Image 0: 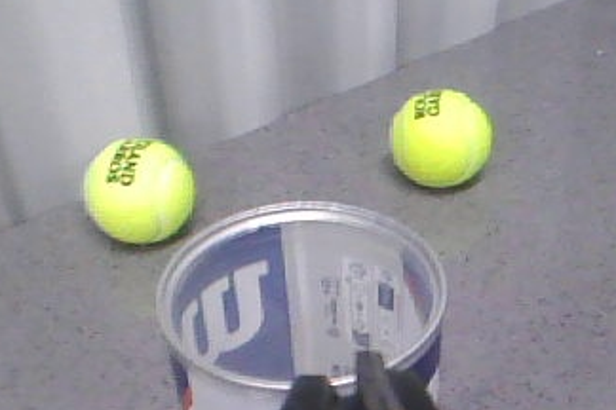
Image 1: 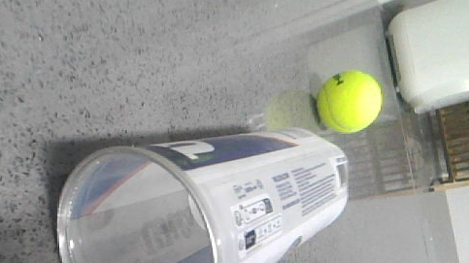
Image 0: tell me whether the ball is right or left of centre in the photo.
left
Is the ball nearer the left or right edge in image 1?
right
